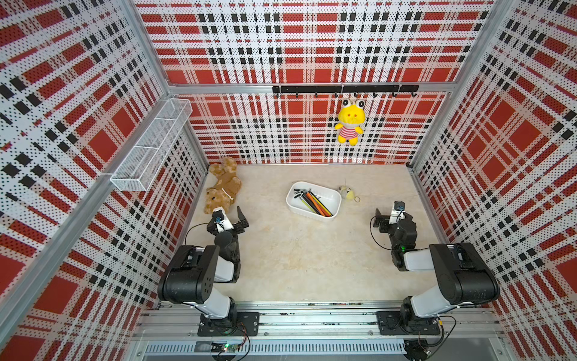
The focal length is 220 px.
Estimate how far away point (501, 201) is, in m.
0.73
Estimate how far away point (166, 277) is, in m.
0.46
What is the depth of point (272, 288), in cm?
83.8
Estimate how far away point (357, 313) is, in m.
0.79
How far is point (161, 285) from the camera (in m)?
0.45
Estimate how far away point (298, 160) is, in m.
1.29
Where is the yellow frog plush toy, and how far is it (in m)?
(351, 115), 0.930 m
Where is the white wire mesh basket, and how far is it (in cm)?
(136, 173), 69.5 cm
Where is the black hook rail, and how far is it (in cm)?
(335, 89), 90.5 cm
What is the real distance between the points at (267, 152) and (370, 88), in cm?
62.2
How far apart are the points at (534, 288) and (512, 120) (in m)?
0.51
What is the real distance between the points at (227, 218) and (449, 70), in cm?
103.3
